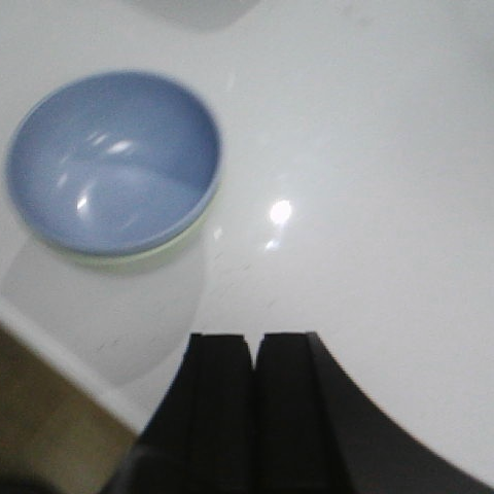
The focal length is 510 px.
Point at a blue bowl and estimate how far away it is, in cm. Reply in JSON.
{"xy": [111, 167], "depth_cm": 38.0}
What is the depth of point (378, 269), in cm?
37.2
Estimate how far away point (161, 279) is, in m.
0.358
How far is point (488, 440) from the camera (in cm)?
31.6
